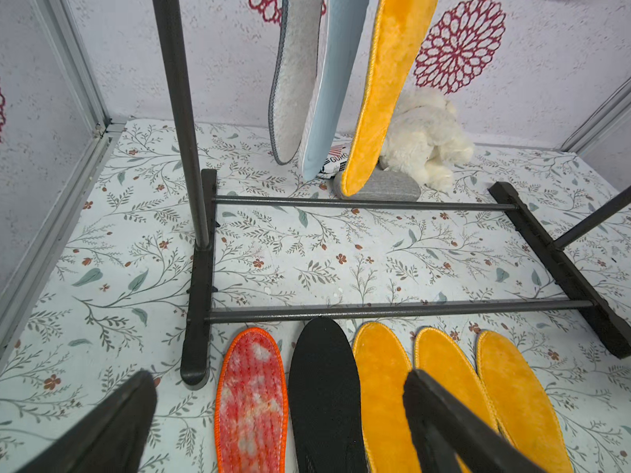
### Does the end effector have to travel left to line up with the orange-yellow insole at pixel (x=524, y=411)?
No

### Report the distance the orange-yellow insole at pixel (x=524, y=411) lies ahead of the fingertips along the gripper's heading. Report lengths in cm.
11.8

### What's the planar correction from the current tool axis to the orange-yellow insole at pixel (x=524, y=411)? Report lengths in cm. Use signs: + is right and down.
26.8, 21.2

